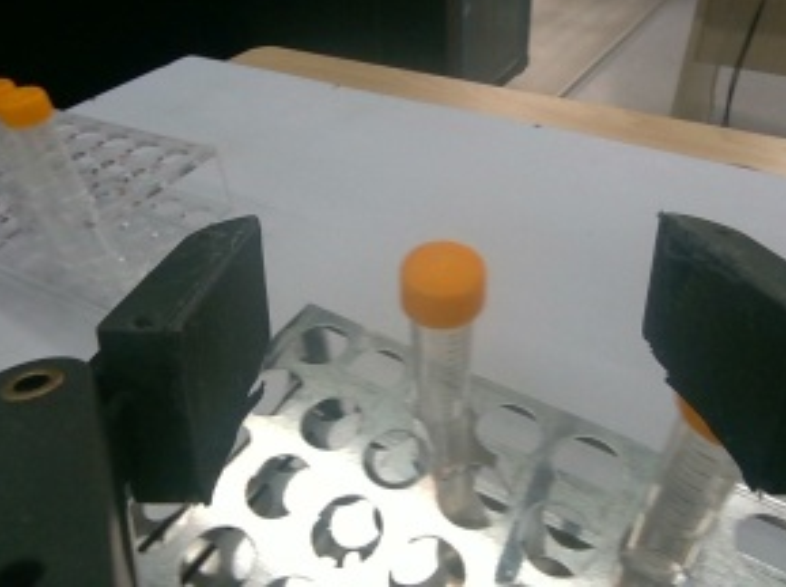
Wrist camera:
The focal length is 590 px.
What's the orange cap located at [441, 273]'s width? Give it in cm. 1.8 cm
